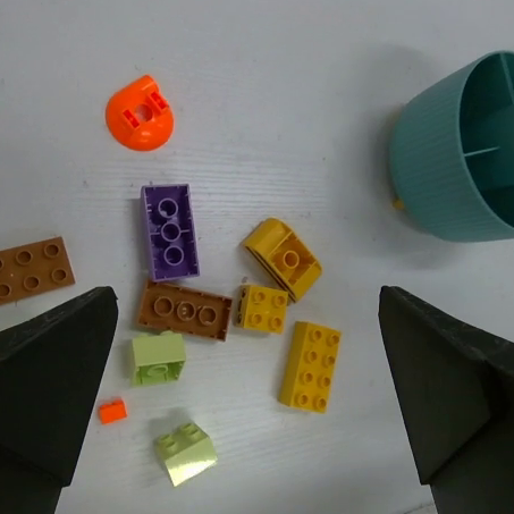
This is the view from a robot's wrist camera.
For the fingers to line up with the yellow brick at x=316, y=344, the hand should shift 4.7 cm to the right.
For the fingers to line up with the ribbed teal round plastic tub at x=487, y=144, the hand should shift 18.4 cm to the right.
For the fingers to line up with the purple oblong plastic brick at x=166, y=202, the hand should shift 5.8 cm to the left.
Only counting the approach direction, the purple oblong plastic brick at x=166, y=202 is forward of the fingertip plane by 13.2 cm.
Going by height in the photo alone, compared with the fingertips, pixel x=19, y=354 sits lower.
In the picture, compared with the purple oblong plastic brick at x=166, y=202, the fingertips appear lower.
